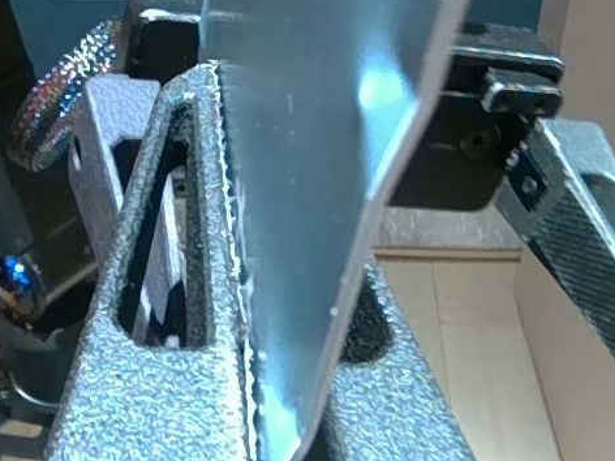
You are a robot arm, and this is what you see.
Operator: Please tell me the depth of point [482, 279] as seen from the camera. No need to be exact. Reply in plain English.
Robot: Point [482, 279] appears at a camera distance of 131 cm.
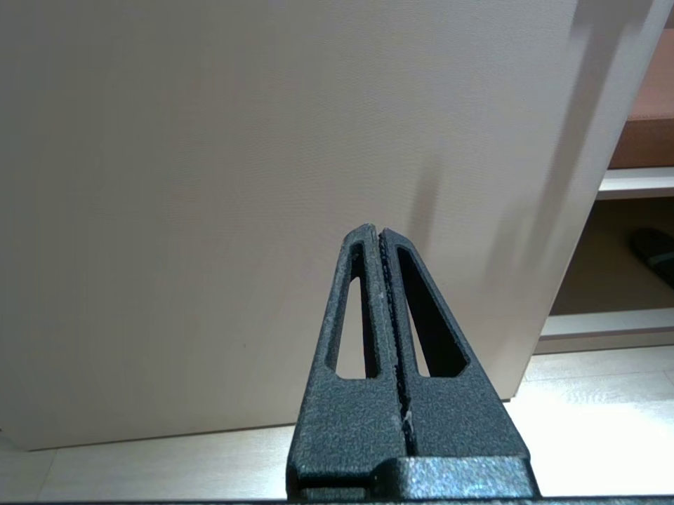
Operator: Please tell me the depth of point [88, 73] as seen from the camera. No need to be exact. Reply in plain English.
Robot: Point [88, 73] appears at a camera distance of 43 cm.
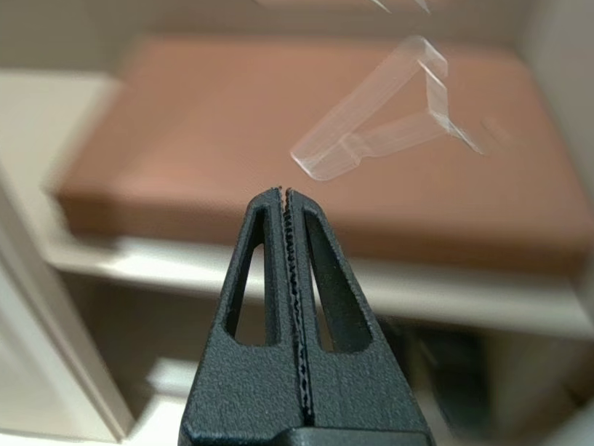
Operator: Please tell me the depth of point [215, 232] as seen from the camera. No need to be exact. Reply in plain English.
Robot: Point [215, 232] appears at a camera distance of 60 cm.
